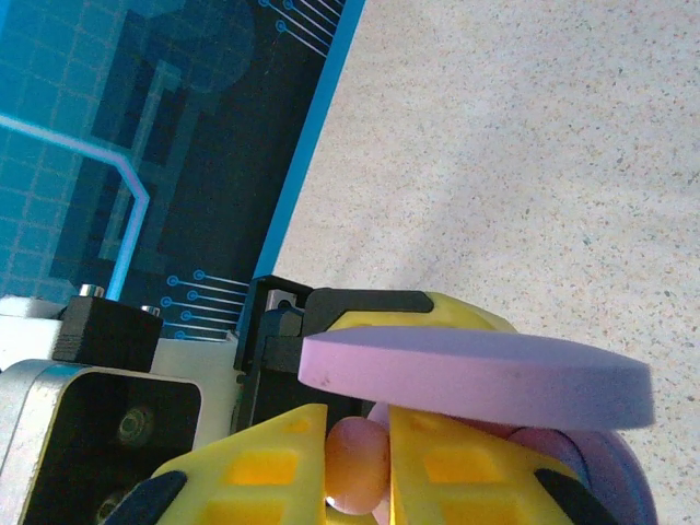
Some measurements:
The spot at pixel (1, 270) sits 22in from the camera.
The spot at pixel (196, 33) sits 24in from the camera.
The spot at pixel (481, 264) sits 17in from the camera.
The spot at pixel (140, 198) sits 25in from the camera.
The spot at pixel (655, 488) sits 12in from the camera.
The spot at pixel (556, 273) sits 15in from the camera.
